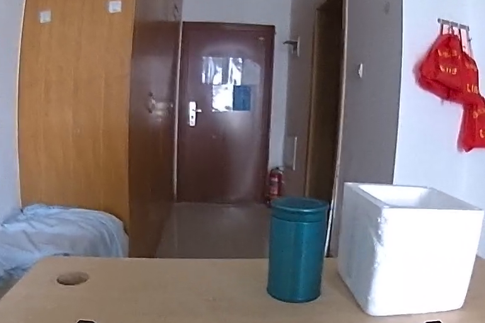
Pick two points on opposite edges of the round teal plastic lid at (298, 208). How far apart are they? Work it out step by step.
Real span ≈ 7.9 cm
Edges: (271, 208), (327, 210)
Apparent span = sqrt((327 - 271)^2 + (210 - 208)^2) = 56 px
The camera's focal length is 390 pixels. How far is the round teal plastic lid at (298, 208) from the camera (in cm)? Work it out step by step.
Depth = focal length * real span / apparent span = 390 * 7.9 / 56 = 55.0 cm
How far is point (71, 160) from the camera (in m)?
1.675
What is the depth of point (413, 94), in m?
1.689
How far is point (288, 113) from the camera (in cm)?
400.6
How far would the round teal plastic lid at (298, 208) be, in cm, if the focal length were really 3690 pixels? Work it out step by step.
Depth = focal length * real span / apparent span = 3690 * 7.9 / 56 = 520.6 cm
